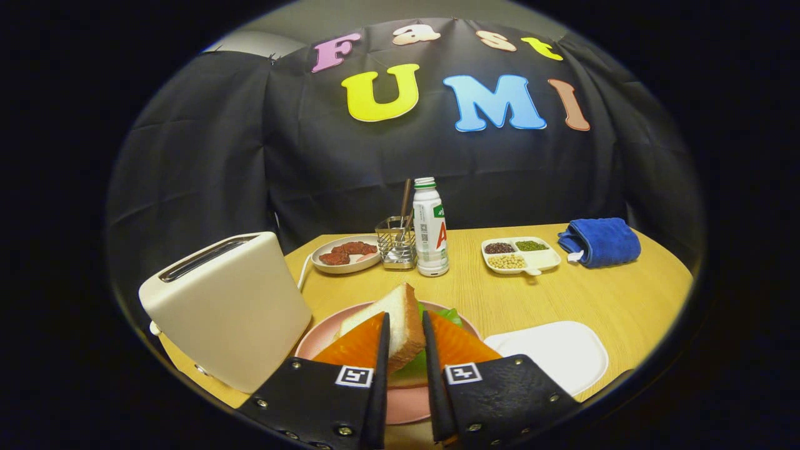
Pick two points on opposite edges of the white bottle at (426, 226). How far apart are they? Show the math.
True size ≈ 5.7 cm
Endpoints: (414, 228), (446, 225)
Apparent size = √((446 − 414)² + (228 − 225)²) = 32 px
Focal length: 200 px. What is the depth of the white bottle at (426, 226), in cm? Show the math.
Depth = focal length × true size / apparent size = 200 × 5.7 / 32 = 35.6 cm
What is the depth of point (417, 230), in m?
0.371
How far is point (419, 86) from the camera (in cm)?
56.3
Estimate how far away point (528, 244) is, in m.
0.423
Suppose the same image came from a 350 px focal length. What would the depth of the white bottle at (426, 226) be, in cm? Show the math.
Depth = focal length × true size / apparent size = 350 × 5.7 / 32 = 62.3 cm
